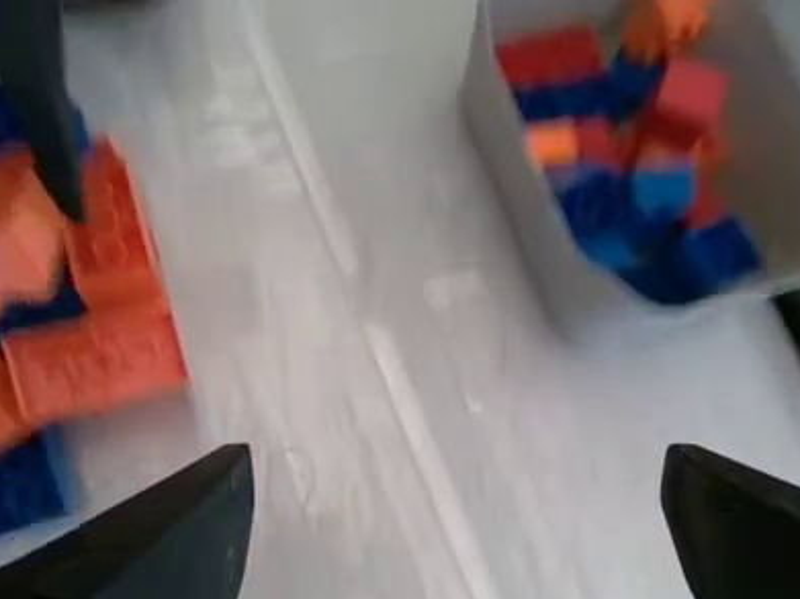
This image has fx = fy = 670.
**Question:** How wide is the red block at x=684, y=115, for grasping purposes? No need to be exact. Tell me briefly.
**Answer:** The true width of the red block at x=684, y=115 is 3 cm.

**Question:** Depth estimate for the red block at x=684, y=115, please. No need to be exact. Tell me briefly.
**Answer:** The range from the camera to the red block at x=684, y=115 is 32 cm.

